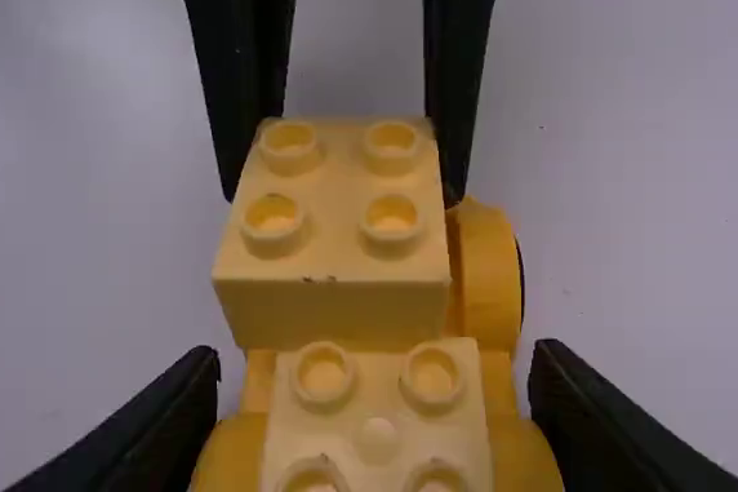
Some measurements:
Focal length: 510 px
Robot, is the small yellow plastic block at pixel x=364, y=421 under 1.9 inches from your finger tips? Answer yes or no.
Yes

